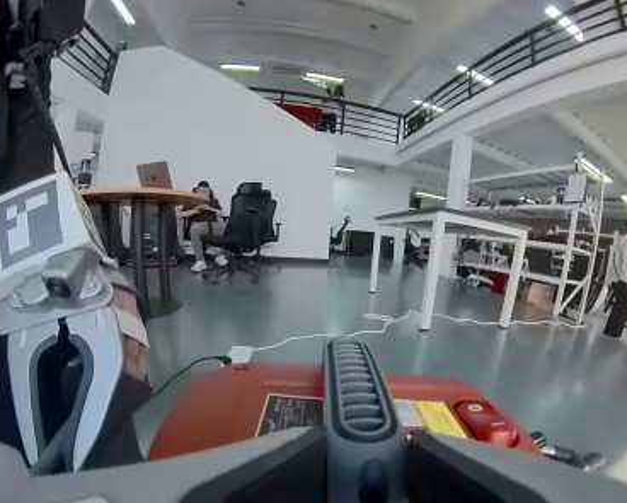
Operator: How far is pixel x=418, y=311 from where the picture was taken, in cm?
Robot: around 187.4 cm
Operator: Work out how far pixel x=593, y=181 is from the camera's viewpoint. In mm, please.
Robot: around 1802 mm
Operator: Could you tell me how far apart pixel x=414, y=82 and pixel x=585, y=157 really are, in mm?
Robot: around 5412 mm
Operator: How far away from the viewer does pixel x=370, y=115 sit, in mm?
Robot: around 5889 mm
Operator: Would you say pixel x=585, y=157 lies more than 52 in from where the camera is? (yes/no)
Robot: yes
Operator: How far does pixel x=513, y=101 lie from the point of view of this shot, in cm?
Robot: around 247.0 cm
